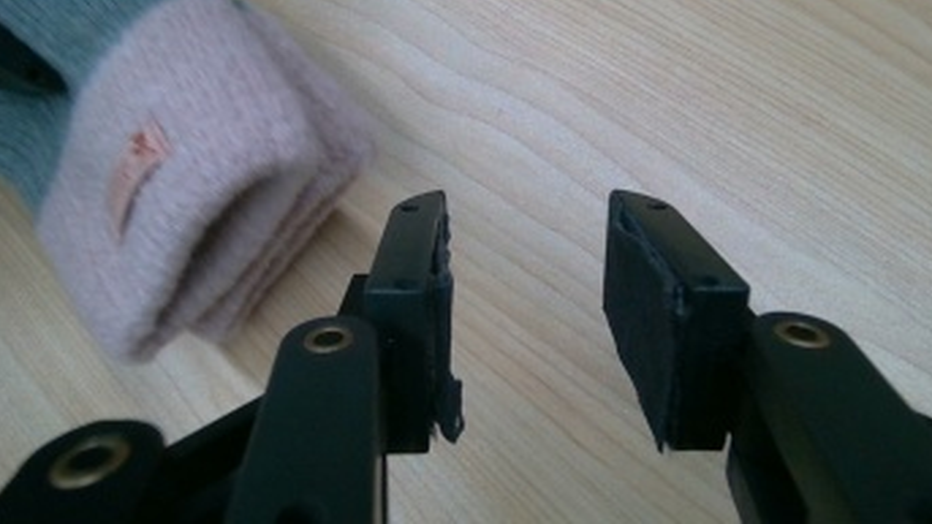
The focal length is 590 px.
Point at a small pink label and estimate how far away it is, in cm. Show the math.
Position in the image: (148, 150)
Endpoints: (112, 212), (159, 129)
Size in the image = sqrt((159 - 112)^2 + (212 - 129)^2) = 95 px
Actual size: about 2.3 cm
Distance = focal length * actual size / size in the image = 590 * 2.3 / 95 = 14.3 cm
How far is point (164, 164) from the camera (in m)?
0.13
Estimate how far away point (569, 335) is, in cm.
16.9
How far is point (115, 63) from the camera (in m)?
0.14
